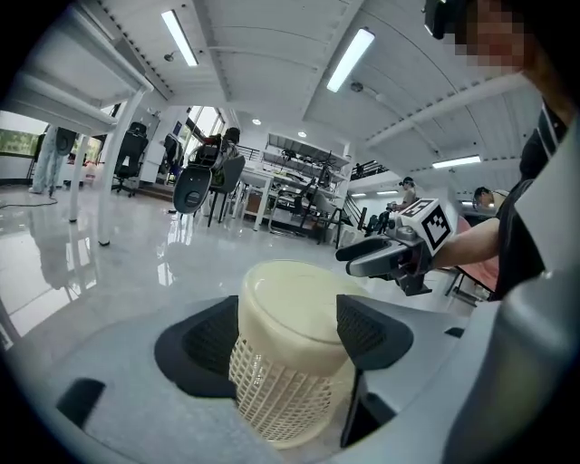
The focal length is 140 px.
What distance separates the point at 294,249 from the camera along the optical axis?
1.390 m

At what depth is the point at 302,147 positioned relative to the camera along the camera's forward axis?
273.2 centimetres

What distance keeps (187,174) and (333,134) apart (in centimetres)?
361.7

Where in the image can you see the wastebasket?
(290,362)

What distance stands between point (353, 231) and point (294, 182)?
1.511m

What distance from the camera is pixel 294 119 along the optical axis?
2.946m

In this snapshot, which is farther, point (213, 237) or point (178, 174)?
point (178, 174)

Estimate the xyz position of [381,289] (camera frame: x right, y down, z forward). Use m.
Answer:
(0.670, 0.441, 0.828)

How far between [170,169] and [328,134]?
4865 millimetres

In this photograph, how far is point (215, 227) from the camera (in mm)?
1367

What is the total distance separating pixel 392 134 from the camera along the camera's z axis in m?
2.272

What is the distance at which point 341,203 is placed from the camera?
3.203 meters

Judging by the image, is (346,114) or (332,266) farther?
(346,114)

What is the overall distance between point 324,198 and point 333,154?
134.7 cm

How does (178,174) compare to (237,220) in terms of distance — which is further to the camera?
(178,174)

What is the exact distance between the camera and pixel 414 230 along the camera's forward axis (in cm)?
17.5

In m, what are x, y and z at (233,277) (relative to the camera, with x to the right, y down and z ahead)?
(-0.250, 0.222, 0.570)

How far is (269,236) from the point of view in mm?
1690
